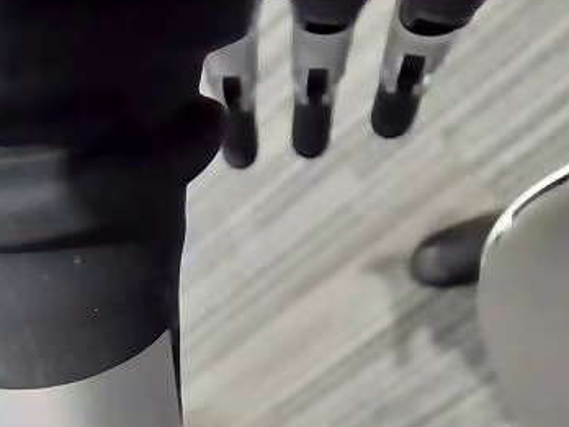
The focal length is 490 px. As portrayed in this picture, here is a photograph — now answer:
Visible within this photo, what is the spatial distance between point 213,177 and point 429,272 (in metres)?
0.28

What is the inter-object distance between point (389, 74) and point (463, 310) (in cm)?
42.0

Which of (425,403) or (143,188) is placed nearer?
(143,188)

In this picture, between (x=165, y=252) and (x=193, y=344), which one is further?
(x=193, y=344)

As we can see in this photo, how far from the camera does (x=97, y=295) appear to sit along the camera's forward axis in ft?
0.21

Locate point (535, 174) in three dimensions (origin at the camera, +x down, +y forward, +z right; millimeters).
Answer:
(-42, 526, 265)

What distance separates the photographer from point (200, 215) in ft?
2.01

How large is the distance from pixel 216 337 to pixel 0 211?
1.884 ft

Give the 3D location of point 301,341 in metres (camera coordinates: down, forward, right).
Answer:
(0.150, 0.579, 0.019)

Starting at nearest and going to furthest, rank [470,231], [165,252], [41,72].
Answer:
[41,72]
[165,252]
[470,231]

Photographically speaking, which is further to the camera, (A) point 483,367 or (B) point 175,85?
(A) point 483,367

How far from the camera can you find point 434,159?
54.9cm

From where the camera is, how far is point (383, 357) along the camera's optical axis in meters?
0.56

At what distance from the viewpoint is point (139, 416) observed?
7.8cm

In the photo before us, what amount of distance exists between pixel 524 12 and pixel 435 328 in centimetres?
35.5

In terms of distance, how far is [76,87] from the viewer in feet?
0.17

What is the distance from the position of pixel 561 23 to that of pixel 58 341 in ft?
1.98

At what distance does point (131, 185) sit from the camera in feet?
0.20

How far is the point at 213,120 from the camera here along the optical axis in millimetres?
72

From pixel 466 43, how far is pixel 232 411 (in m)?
0.51

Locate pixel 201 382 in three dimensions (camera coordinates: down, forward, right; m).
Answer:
(0.210, 0.608, -0.104)

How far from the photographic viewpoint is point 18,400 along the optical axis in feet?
0.22

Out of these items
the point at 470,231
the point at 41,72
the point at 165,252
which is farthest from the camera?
the point at 470,231
